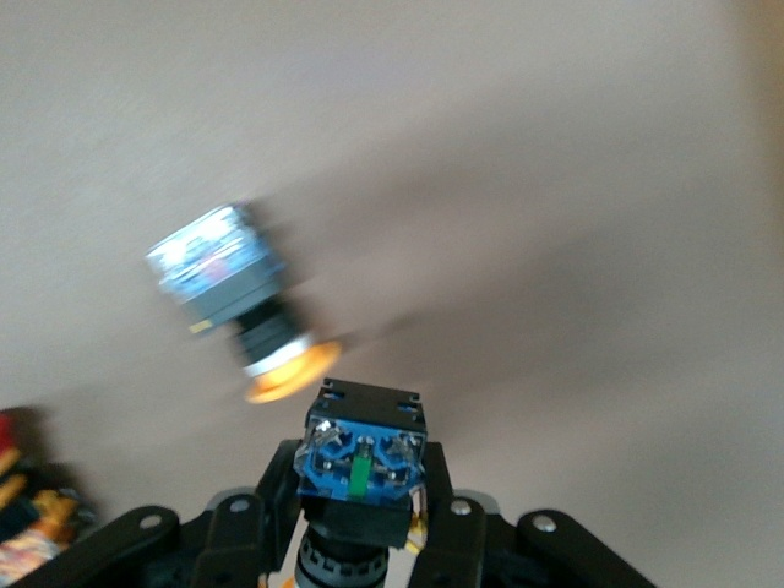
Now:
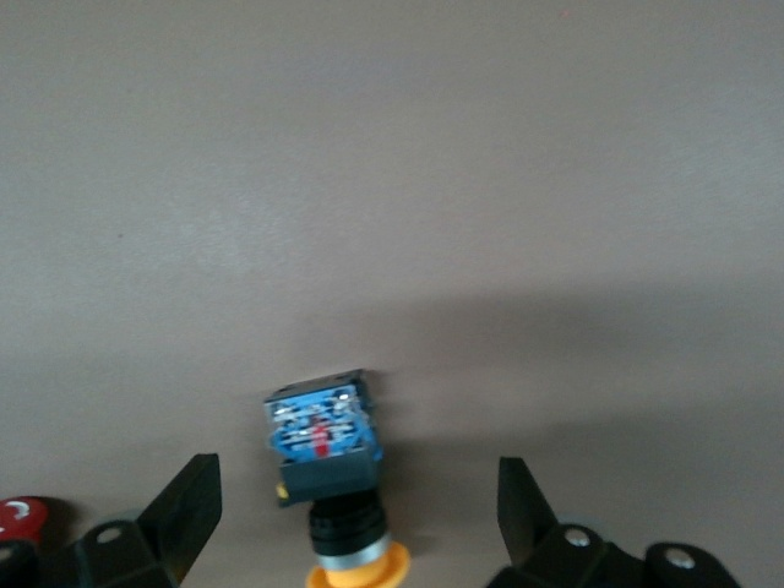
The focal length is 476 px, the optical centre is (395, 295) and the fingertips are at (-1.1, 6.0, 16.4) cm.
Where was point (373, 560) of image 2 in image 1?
[300, 354]
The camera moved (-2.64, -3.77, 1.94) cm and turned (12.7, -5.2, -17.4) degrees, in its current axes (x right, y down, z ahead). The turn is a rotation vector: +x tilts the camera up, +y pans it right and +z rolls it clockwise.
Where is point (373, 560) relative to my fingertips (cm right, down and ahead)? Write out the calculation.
Same point in image 1: (300, 354)
Lens distortion: small
Corrected for the turn = (300, 354) rotated by (-12.7, 5.2, 17.4) degrees = (310, 436)
Parallax in y = 436 − 560 = -124 px
Pixels from centre = 436 − 295 = 141 px
Depth = (focal length × move down − pixels from centre × move ahead) / parallax = (476 × (-3.77) − 141 × 1.94) / (-124) = (-1794.52 − 273.54) / (-124) = -2068.06 / (-124) = 16.7 cm
Right of the camera = (x − centre x) × depth / focal length = (373 − 395) × 16.7 / 476 = -0.8 cm
Down from the camera = (y − centre y) × depth / focal length = (560 − 295) × 16.7 / 476 = 9.3 cm
Offset = (right, down, depth) − fingertips = (-0.8, 9.3, 16.7) − (-1.1, 6.0, 16.4) = (0.3, 3.3, 0.3) cm
Would closing now pinch that exact spot? no
